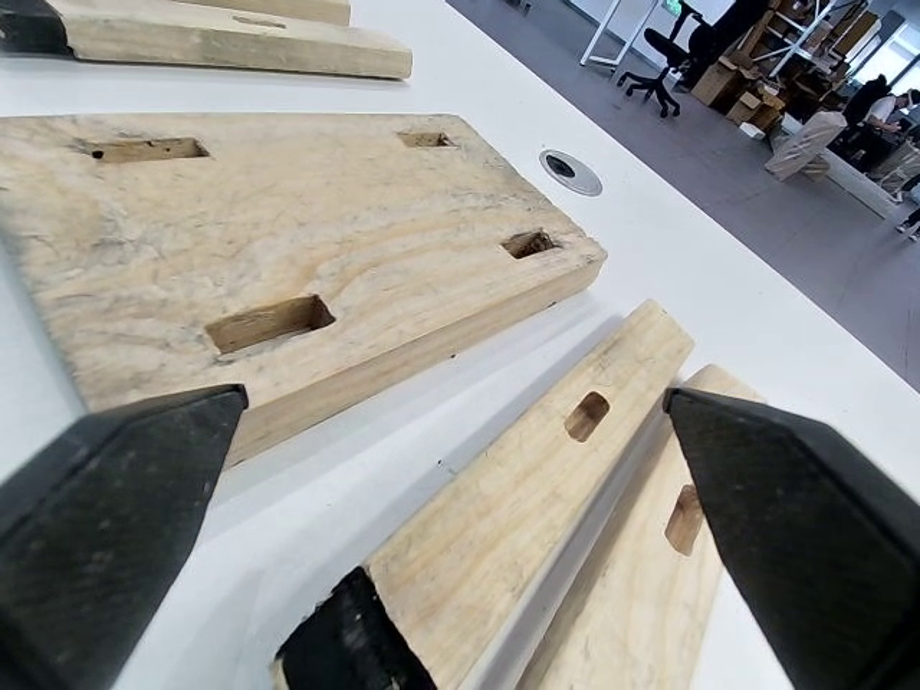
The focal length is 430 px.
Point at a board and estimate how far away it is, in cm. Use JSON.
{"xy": [305, 259], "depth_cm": 15.2}
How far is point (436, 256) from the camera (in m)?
0.180
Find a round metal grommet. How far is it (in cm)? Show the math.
Pixel: (564, 168)
Edges: (541, 153), (599, 192)
Size in pixels = sqrt((599 - 541)**2 + (192 - 153)**2) = 70 px
True size ~ 5.7 cm
Distance from the camera = focal length * true size / size in pixels = 430 * 5.7 / 70 = 35.0 cm
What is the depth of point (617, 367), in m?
0.192
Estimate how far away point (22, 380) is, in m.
0.116
